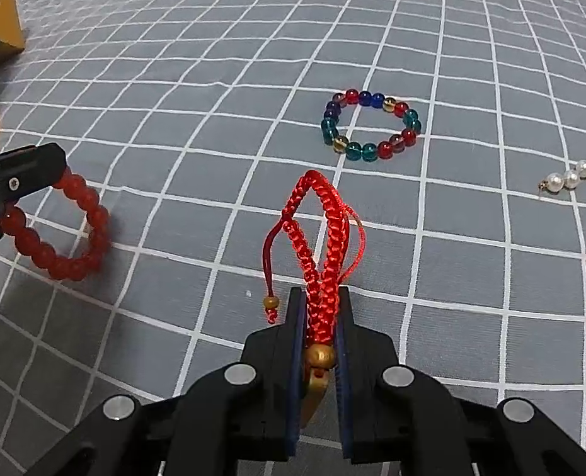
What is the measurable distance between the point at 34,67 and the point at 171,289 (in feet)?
1.190

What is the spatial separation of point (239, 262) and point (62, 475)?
0.153m

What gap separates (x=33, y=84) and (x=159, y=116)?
0.678ft

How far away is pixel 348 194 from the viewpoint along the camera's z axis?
8.40 inches

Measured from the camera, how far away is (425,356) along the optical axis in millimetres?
165

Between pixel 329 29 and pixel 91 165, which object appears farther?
pixel 329 29

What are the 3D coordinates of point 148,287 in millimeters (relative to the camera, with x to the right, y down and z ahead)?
(-78, 27, 198)

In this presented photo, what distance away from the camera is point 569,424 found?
136 millimetres

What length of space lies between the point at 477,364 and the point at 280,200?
0.440 feet

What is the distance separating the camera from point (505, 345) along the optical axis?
161 millimetres

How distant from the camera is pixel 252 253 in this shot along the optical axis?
200 millimetres

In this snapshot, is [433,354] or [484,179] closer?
[433,354]

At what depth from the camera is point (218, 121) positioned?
0.255m

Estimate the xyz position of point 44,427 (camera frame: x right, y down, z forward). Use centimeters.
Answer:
(-13.5, 10.4, 15.9)

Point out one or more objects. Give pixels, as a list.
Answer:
- multicoloured bead bracelet [371,132]
- red braided cord bracelet [322,249]

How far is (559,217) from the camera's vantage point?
0.616 feet

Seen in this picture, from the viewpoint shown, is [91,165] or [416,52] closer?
[91,165]

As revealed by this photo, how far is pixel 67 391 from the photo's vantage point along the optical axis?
17.1 cm
